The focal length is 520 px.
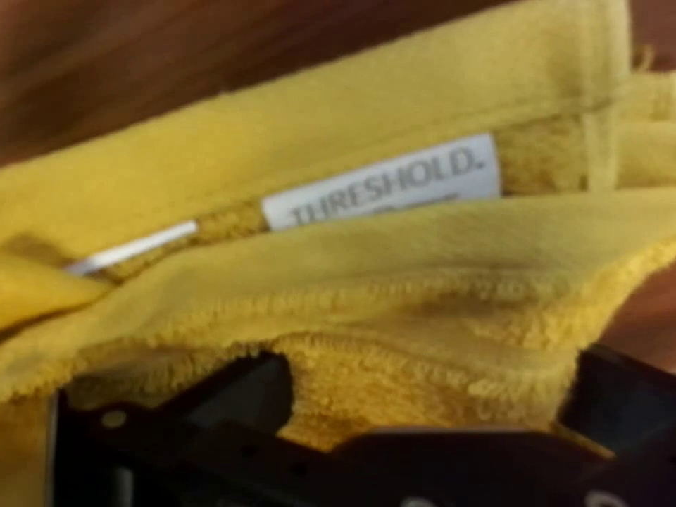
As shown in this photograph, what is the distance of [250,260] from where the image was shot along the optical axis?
0.366ft

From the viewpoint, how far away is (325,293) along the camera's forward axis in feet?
0.370

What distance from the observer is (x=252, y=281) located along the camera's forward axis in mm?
112

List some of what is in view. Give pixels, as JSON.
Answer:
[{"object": "white label", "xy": [388, 182]}]

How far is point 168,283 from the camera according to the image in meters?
0.110

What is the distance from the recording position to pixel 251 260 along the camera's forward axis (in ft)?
0.366

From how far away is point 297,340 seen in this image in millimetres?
120

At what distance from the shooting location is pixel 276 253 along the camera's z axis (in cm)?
11.2
